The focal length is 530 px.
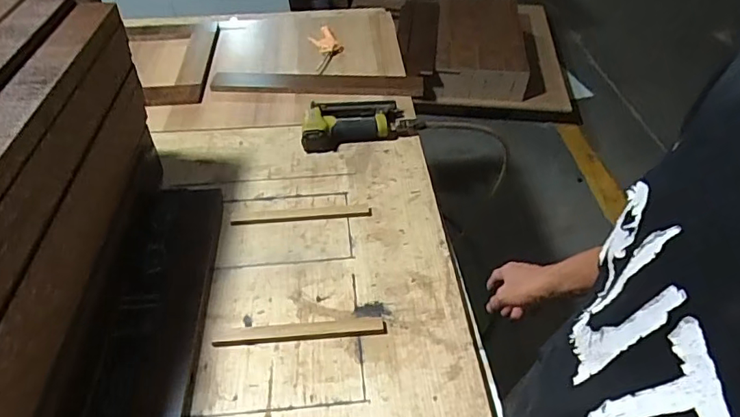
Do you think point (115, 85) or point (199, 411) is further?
point (115, 85)

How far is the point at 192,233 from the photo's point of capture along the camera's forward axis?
0.876 m

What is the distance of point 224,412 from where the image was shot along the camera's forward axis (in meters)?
0.660

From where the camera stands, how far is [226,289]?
80.8cm

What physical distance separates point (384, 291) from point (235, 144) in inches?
19.62

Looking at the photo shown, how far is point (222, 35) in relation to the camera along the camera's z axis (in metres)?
1.456

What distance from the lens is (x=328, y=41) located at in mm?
1411

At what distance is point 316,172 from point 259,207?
142 mm

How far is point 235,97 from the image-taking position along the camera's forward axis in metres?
1.211

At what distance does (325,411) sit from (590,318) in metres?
0.429

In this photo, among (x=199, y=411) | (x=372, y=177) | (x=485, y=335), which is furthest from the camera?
(x=485, y=335)

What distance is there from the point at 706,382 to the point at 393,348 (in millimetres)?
537

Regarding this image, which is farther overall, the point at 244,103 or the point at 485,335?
the point at 485,335

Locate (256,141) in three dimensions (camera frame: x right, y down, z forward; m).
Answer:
(-0.239, -0.141, 1.101)

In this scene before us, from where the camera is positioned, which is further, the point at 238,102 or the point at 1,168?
the point at 238,102

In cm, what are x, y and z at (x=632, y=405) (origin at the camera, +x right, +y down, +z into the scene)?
(12.6, 9.4, 25.9)

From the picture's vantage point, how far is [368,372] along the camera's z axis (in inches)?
27.60

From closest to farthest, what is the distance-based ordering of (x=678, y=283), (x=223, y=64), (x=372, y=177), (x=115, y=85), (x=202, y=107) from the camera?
(x=678, y=283) → (x=115, y=85) → (x=372, y=177) → (x=202, y=107) → (x=223, y=64)

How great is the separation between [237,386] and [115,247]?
288 mm

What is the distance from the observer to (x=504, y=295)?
734 mm

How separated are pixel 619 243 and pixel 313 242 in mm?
609

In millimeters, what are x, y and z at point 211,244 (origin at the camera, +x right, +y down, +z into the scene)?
(-263, 60, 871)

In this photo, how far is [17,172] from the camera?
0.567 m
